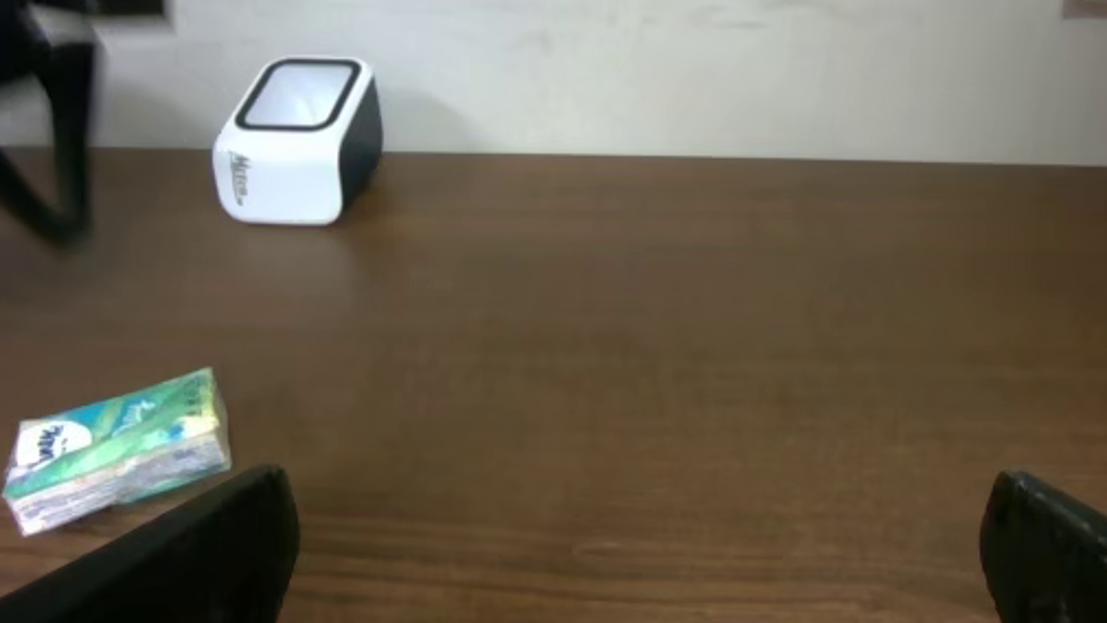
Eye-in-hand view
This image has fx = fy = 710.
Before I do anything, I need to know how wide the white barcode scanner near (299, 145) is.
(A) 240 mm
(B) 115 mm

B

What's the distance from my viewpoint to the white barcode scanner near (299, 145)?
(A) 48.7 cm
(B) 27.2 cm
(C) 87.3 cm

A

